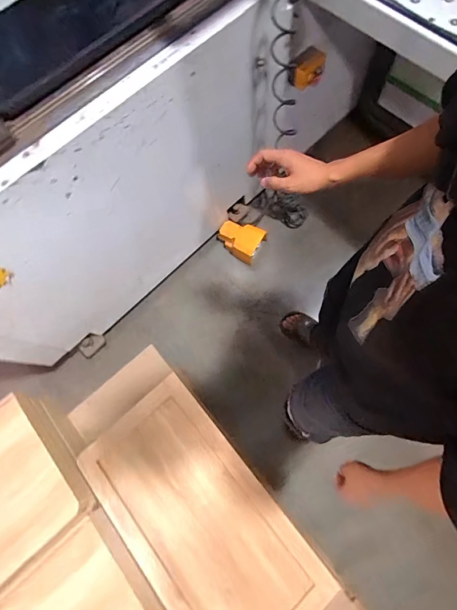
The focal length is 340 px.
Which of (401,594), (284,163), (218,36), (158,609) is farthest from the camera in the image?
(401,594)

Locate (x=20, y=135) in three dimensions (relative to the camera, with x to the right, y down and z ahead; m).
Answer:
(-0.416, -0.343, 0.679)

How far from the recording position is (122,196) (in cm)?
95.9

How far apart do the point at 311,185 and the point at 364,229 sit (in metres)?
0.970

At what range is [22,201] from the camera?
73.1 cm

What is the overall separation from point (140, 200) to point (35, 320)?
0.465m

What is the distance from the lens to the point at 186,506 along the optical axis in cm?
110.7

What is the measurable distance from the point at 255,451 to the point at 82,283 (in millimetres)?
873

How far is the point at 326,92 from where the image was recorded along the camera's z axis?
106.9 centimetres

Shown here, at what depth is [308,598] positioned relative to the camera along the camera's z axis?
1.007 meters

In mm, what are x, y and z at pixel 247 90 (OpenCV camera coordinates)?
(55, -625, 934)

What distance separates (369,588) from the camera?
1.269 metres

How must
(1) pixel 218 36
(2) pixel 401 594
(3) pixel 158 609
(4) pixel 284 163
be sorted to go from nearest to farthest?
(4) pixel 284 163
(1) pixel 218 36
(3) pixel 158 609
(2) pixel 401 594

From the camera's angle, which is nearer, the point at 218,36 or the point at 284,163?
the point at 284,163

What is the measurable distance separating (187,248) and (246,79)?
690 millimetres

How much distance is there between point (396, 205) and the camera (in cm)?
137.2

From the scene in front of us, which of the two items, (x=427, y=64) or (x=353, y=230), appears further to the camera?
(x=353, y=230)

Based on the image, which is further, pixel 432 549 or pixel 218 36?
pixel 432 549

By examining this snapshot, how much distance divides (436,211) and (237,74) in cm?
81.5

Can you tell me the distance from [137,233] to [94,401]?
596mm

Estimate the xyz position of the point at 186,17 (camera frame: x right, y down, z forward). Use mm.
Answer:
(-95, -650, 714)

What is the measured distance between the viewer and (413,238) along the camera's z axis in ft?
1.003

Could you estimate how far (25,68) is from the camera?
0.668 meters
